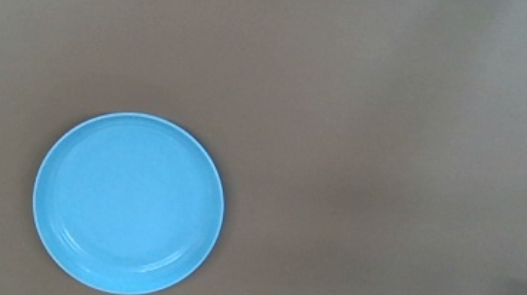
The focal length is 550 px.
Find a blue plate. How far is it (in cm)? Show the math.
Location: (129, 208)
Edge pixels: (33, 203), (223, 203)
Apparent size = 223 − 33 = 190 px
True size ≈ 20.3 cm
Distance from the camera = focal length × true size / apparent size = 550 × 20.3 / 190 = 58.8 cm
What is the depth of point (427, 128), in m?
0.59
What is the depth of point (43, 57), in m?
0.57
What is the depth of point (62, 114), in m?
0.58
